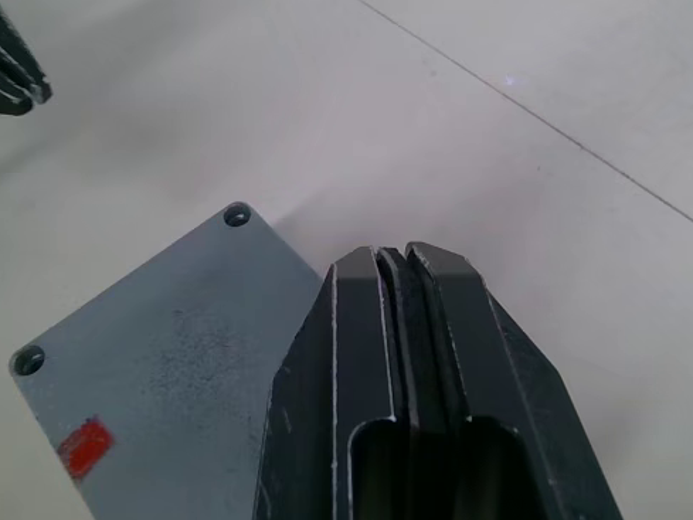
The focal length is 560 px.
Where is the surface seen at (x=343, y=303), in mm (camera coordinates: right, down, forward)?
(0, 6, 71)

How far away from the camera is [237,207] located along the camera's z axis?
0.155 metres

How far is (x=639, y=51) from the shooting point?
260 mm

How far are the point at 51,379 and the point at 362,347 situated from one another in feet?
0.326

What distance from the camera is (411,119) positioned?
245 millimetres

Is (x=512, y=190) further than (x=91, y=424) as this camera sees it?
Yes

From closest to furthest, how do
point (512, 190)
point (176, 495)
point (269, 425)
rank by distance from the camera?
point (269, 425) → point (176, 495) → point (512, 190)

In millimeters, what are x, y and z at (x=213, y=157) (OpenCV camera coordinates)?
(-57, -44, 237)

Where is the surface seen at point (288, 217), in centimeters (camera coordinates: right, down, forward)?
(-2.3, -1.7, 21.9)

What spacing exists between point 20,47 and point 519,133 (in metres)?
0.189

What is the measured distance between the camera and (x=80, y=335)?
0.450ft

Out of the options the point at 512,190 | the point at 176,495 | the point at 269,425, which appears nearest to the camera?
the point at 269,425

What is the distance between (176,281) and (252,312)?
0.075 feet

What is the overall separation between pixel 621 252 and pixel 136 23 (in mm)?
264

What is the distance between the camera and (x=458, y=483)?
6.3 centimetres

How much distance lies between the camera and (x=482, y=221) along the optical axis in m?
0.214

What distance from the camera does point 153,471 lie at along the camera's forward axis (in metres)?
0.120

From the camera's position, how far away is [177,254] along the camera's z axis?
14.8cm

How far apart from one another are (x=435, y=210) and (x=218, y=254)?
0.100 m

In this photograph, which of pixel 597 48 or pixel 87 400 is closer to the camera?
pixel 87 400

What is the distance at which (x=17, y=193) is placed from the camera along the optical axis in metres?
0.233

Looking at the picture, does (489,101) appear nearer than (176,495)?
No

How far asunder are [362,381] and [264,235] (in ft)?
0.306
